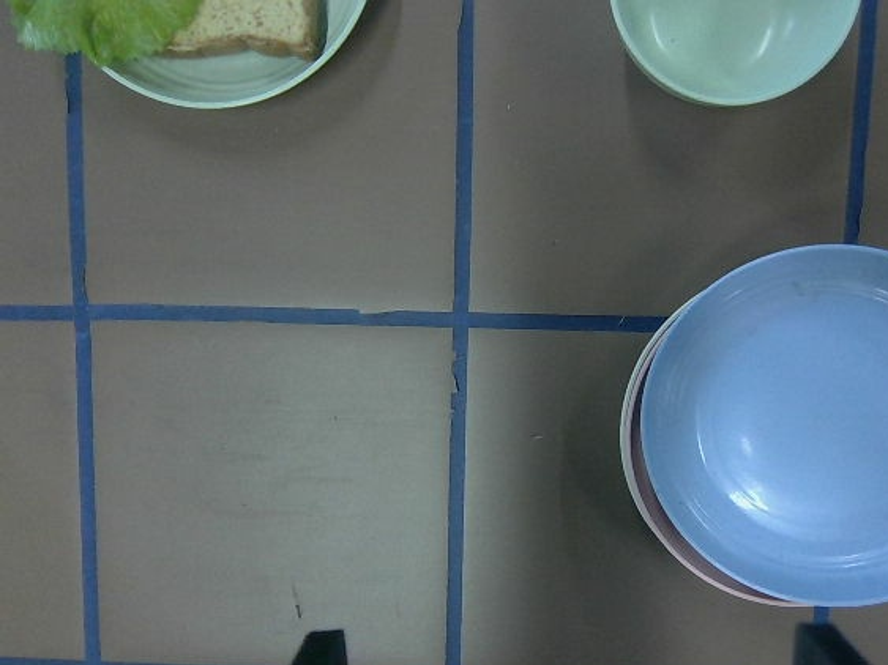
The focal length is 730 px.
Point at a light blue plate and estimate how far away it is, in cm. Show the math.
Position in the image: (825, 405)
Opposite edges: (825, 246), (825, 604)
Size in the image = 604 − 246 = 358 px
Actual size ≈ 20.3 cm
Depth = focal length × actual size ÷ size in the image = 730 × 20.3 ÷ 358 = 41.4 cm
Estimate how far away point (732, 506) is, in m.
0.438
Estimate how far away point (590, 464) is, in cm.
47.5
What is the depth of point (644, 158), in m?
0.454
